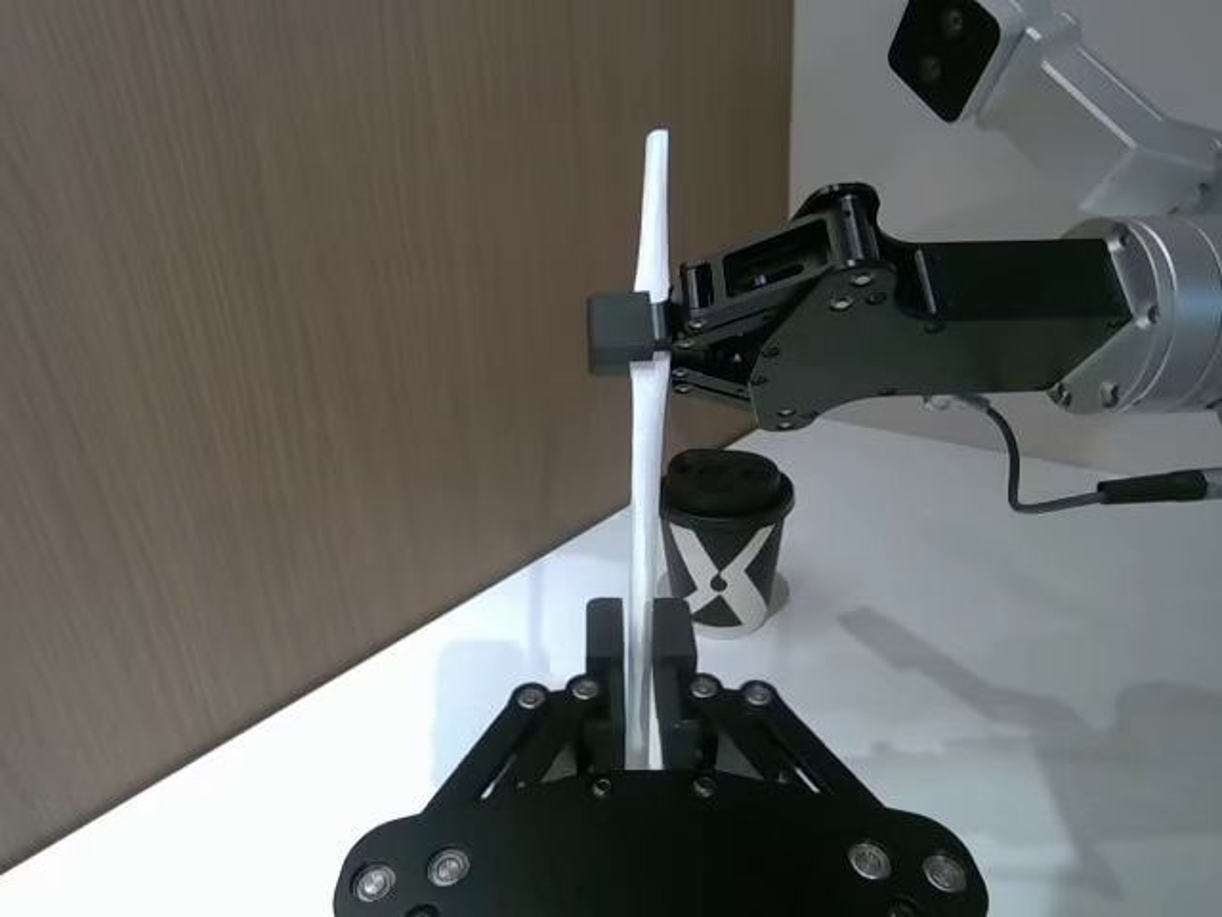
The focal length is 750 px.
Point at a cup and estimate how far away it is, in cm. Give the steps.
Position in the image: (728, 554)
Edges: (727, 451), (727, 635)
Size in pixels = 635 - 451 = 184 px
Physical size ~ 12.0 cm
Distance = focal length * physical size / size in pixels = 750 * 12.0 / 184 = 48.9 cm
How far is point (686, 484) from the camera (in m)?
0.466
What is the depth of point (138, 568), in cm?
37.4
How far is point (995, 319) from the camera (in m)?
0.195
